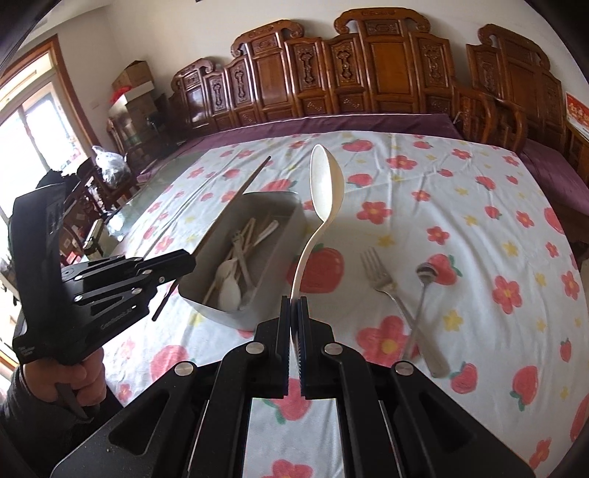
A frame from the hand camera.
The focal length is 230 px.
What's the distance from my viewpoint to the spot at pixel <405, 271> in inches?
Answer:
10.3
Is distance camera to the spot at pixel <357, 217> smaller than 11 inches?
Answer:
No
Guess how far the spot at pixel <440, 97> is from the lens. I need it in inches.
Answer:
30.6
Along the viewing direction, how far away is the spot at pixel <321, 364> in inches?
Answer:
2.9
Is the spot at pixel <355, 102> or is the spot at pixel <335, 202> the farther one from the camera?
Answer:
spot at pixel <355, 102>
How far is the spot at pixel <224, 131> from me, looking through this camera in inches?
Answer:
55.6
I need the actual distance from the spot at pixel <357, 217> to the spot at pixel <440, 97>, not the on-screen one. I need it in inches.
Answer:
41.5
